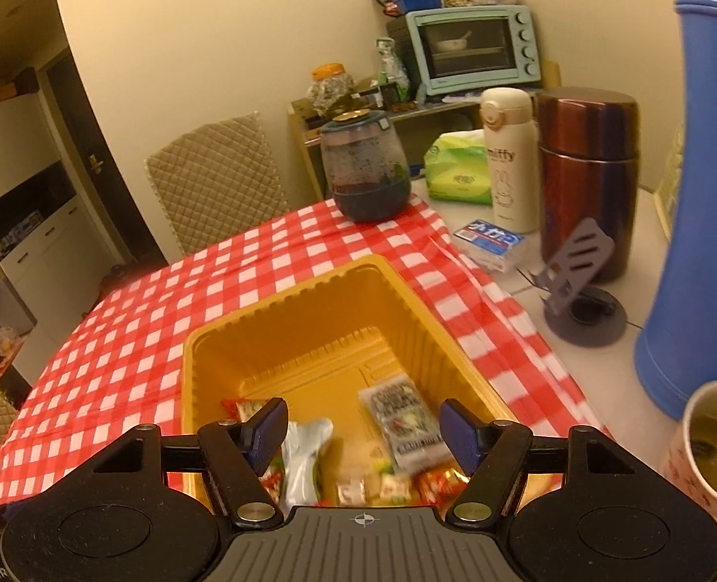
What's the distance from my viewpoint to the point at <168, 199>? around 110.4 cm
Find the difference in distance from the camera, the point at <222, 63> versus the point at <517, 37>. around 16.8 cm
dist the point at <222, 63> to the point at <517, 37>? around 102.7 cm
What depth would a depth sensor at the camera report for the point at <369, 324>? around 37.3 cm
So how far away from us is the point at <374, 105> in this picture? around 102.8 cm
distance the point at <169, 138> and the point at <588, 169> around 139.7 cm
